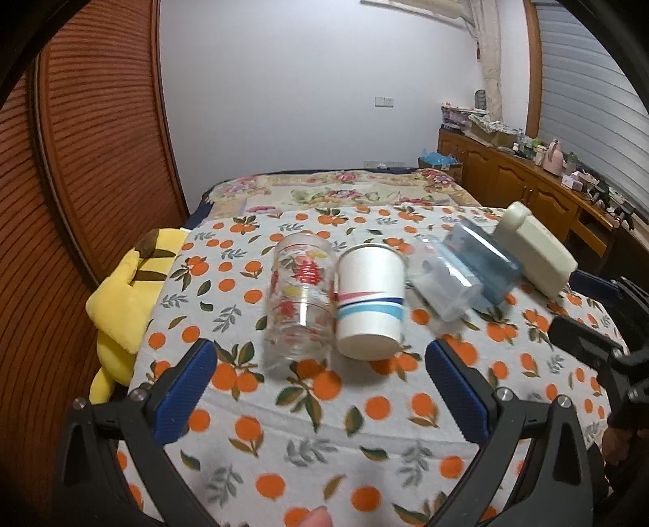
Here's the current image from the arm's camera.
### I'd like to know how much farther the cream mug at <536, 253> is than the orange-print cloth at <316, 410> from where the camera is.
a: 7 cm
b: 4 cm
a

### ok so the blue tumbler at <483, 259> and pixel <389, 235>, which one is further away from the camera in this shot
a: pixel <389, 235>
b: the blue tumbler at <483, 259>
a

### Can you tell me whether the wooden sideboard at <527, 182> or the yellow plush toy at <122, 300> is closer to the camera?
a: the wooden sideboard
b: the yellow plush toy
b

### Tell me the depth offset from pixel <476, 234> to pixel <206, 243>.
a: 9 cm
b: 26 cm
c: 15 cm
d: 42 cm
a

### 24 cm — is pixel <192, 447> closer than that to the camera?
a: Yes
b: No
a

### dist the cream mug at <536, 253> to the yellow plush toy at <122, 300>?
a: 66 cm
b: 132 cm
a

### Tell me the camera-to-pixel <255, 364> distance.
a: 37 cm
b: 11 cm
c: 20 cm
c

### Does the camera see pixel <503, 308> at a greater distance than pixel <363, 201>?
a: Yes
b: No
b

